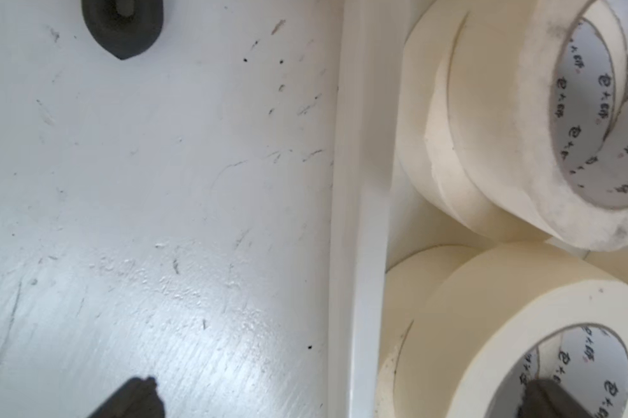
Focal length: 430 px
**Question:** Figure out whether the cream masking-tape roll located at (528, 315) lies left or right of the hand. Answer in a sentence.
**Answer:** The cream masking-tape roll located at (528, 315) lies to the gripper's right.

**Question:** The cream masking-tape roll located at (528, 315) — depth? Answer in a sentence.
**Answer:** The photo places the cream masking-tape roll located at (528, 315) at a depth of 15.8 cm.

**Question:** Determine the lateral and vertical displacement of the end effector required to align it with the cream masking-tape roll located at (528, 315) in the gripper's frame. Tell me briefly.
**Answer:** You'd move 6.9 cm to the right and 3.2 cm down.

